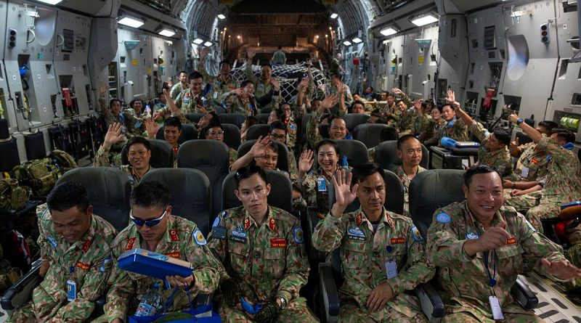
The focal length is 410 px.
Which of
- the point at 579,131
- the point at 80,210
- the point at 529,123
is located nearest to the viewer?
the point at 80,210

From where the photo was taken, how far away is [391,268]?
9.52 ft

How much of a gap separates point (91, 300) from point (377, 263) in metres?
1.97

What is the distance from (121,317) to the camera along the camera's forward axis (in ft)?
8.38

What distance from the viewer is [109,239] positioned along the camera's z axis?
289 centimetres

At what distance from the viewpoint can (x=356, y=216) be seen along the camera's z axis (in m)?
3.04

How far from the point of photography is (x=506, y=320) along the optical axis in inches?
107

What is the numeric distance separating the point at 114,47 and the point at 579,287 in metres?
9.69

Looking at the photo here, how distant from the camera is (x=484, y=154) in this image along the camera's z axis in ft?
19.1

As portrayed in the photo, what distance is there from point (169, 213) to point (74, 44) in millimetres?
7588

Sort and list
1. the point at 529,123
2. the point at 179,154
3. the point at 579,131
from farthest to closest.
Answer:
1. the point at 529,123
2. the point at 579,131
3. the point at 179,154

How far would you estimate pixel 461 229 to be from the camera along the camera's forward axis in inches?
112

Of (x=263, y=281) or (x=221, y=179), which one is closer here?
(x=263, y=281)

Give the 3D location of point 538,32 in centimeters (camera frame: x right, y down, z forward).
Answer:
(411, -214, 677)

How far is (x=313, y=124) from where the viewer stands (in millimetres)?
6562

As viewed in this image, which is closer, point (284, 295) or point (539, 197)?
point (284, 295)

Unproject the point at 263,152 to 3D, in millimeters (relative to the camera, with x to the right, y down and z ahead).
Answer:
(-264, -87, 4059)

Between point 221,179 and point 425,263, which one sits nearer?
point 425,263

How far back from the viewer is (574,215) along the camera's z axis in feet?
15.1

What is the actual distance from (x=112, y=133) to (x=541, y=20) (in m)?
6.69

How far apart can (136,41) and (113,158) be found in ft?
21.4

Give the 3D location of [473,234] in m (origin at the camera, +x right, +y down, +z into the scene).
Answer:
(1.27, 0.51, 2.83)

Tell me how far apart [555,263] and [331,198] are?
5.18 feet
